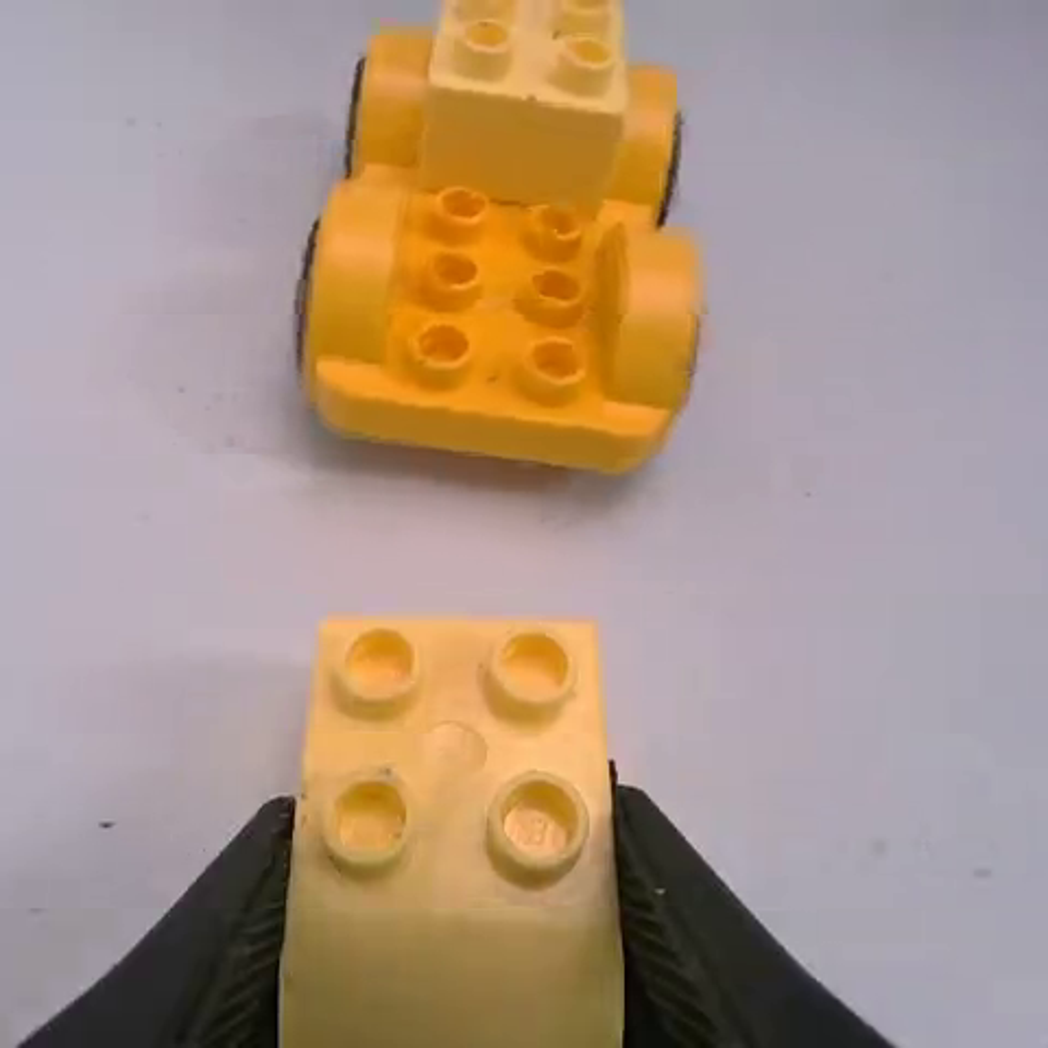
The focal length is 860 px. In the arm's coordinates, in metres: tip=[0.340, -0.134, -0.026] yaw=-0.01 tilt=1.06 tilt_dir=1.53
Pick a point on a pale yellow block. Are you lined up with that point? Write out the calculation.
Pale yellow block: at (457, 756)
Where the gripper would land if lowered straight down: (455, 841)
Offset right in the picture ≈ 0.000 m
Offset up in the picture ≈ 0.007 m
Picture right, in the arm's axes = (cos(yaw), sin(yaw)) = (cos(-0.01), sin(-0.01)) = (1.000, -0.010)
Picture up, in the arm's axes = (-sin(yaw), cos(yaw)) = (0.010, 1.000)
Move = offset right · picture right + offset up · picture up = 0.000 · (1.000, -0.010) + 0.007 · (0.010, 1.000) = (0.000, 0.007) m
Goal = tip + move = (0.340, -0.134) + (0.000, 0.007) = (0.340, -0.127) m
Length of the move = √(0.000² + 0.007²) = 0.007 m
Lined up (within 0.02 m)? 0.007 < 0.02, so yes
